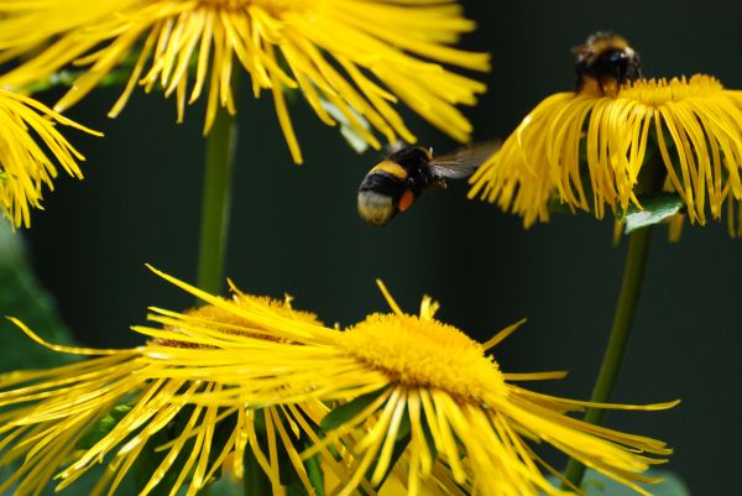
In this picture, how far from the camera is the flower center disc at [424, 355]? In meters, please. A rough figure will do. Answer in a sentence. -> The distance between the lens and the flower center disc at [424, 355] is 0.39 meters.
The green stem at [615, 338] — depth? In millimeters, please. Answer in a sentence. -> The distance from the camera to the green stem at [615, 338] is 424 millimeters.
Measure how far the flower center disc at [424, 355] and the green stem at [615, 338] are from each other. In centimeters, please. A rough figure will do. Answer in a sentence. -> The flower center disc at [424, 355] and the green stem at [615, 338] sit about 5 centimeters from each other.
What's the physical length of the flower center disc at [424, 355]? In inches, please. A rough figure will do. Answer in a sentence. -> Judging from the image, the flower center disc at [424, 355] is about 1 inch long.
